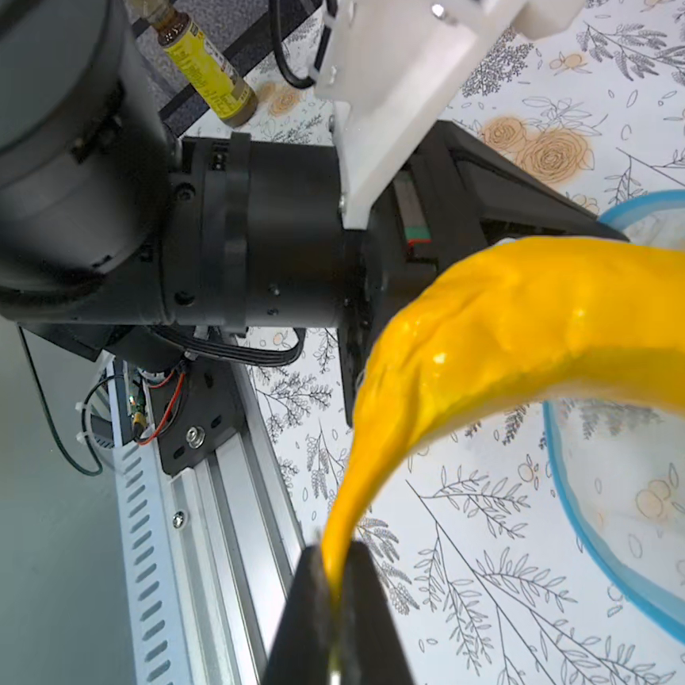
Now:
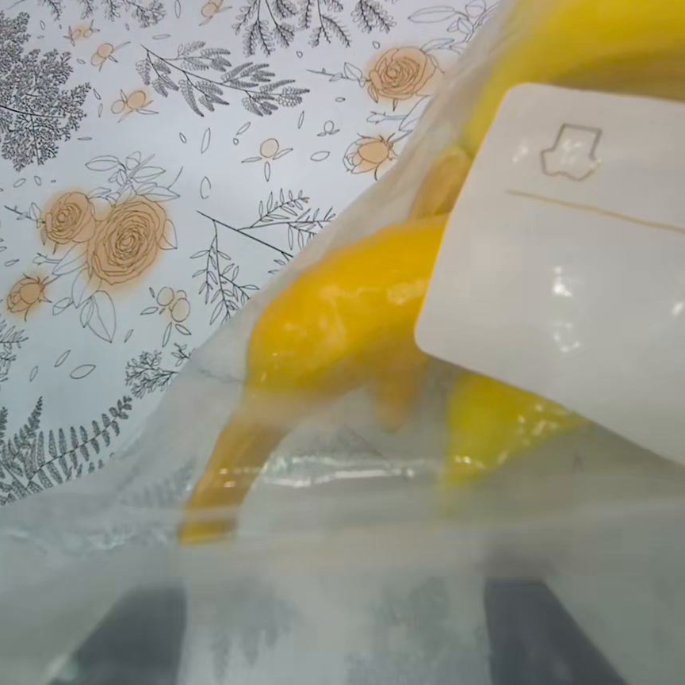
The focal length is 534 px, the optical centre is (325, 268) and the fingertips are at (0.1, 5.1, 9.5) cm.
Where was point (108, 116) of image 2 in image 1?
[546, 70]
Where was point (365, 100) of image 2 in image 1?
out of view
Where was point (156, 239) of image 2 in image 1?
[576, 161]
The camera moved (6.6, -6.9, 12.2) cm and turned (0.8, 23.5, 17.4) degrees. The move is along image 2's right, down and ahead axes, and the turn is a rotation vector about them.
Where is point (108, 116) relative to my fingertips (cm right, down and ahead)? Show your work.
In image 1: (546, 70)
Lens distortion: small
Corrected for the turn = (546, 70) rotated by (-0.8, -23.5, -17.4) degrees = (256, 68)
Disparity in x = 256 - 108 = 148 px
Pixels from centre = 256 - 325 = -69 px
Depth = (focal length * move right - pixels from centre * move ahead) / disparity = (534 * 6.6 - (-69) * 12.2) / 148 = (3524.4 - (-841.8)) / 148 = 4366.2 / 148 = 29.5 cm
Right of the camera ≈ -12.0 cm
Down from the camera ≈ -7.8 cm
Offset = (right, down, depth) - fingertips = (-12.0, -7.8, 29.5) - (0.1, 5.1, 9.5) = (-12.1, -12.9, 20.0) cm
Between the fingers? no
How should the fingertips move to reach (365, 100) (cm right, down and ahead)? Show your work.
In image 1: out of view, so can't triangulate
Depth ≈ 23.9 cm
Right of the camera ≈ 1.8 cm
Down from the camera ≈ -7.0 cm
Offset = (right, down, depth) - fingertips = (1.8, -7.0, 23.9) - (0.1, 5.1, 9.5) = (1.7, -12.1, 14.4) cm
Between the fingers? no
